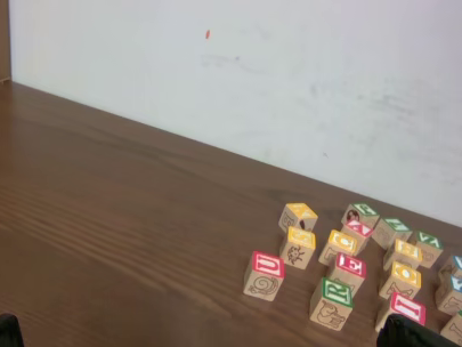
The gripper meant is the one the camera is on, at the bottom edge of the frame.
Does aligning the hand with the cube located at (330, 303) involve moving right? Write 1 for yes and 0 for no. 1
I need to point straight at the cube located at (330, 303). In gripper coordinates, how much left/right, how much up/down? right: 11.6 centimetres, then down: 14.6 centimetres
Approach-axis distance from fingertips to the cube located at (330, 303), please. 18.2 centimetres
